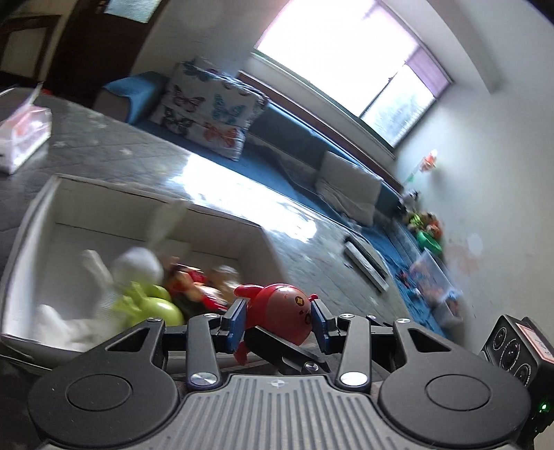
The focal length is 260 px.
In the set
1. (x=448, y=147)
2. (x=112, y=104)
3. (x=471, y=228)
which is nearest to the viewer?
(x=112, y=104)

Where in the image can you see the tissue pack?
(24,135)

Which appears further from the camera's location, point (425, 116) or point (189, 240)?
point (425, 116)

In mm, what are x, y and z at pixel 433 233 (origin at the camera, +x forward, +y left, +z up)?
(2047, -1403, 88)

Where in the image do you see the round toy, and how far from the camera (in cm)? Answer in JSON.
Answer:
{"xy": [287, 312], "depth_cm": 15.5}

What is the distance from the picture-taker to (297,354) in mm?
132

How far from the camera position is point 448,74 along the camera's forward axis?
2.12 m

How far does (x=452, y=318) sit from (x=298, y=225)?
1.62m

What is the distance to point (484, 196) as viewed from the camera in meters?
1.69

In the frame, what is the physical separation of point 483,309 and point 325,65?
269.5 centimetres

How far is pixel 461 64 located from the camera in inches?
68.75

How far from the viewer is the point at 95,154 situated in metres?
0.34

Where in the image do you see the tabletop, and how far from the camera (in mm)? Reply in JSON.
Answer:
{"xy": [145, 152], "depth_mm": 440}

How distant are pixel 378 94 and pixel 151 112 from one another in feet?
7.93

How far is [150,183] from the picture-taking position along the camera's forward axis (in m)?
0.39

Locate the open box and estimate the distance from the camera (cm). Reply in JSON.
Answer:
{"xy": [104, 208], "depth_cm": 24.4}

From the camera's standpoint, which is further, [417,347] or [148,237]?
[148,237]

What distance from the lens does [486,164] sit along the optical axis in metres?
1.71

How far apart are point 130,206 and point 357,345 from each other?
0.28m

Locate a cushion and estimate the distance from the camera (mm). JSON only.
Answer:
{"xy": [211, 111], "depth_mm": 1370}

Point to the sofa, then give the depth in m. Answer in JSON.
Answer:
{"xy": [298, 145], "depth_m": 1.871}

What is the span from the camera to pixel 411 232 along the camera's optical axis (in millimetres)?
2181

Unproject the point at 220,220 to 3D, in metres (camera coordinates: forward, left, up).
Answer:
(0.328, 0.077, 0.030)
